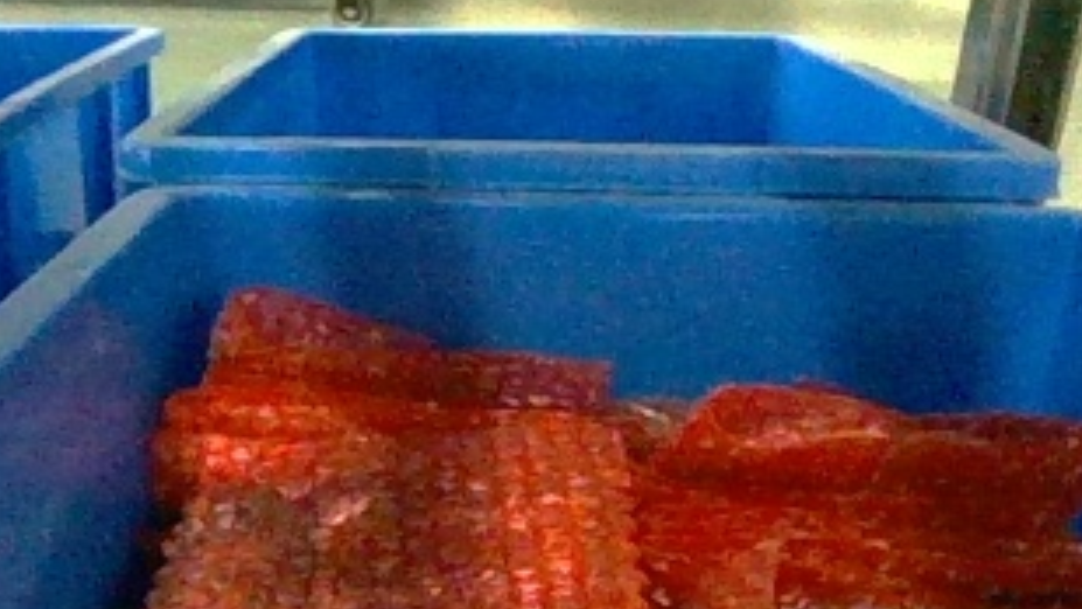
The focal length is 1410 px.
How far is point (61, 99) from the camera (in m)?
0.740
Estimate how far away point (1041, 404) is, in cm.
51.4
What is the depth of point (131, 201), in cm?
48.6
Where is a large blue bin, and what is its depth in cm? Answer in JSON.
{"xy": [341, 110], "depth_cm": 93.5}
